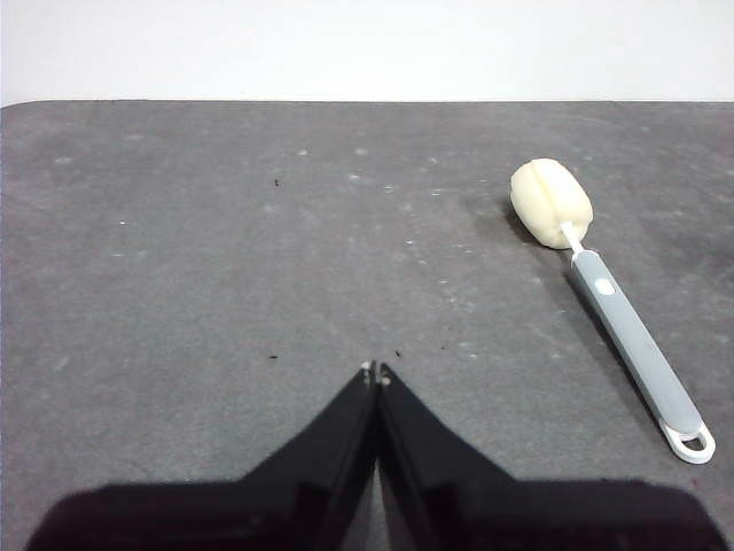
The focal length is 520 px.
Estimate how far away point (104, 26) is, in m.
0.66
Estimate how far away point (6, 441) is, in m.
0.25
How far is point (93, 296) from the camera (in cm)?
34.5
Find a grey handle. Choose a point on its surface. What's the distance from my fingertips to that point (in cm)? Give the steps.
Where the fingertips would meet: at (375, 381), depth ≈ 13.3 cm
Grey handle: at (663, 390), depth ≈ 27.5 cm
Ahead = object depth − fingertip depth = 27.5 − 13.3 = 14.2 cm
Right of the fingertips ≈ 15.1 cm
Down from the fingertips ≈ 3.3 cm
Straight-line distance = √(ahead² + right² + down²) = √(14.2² + 15.1² + 3.3²) = 21.0 cm
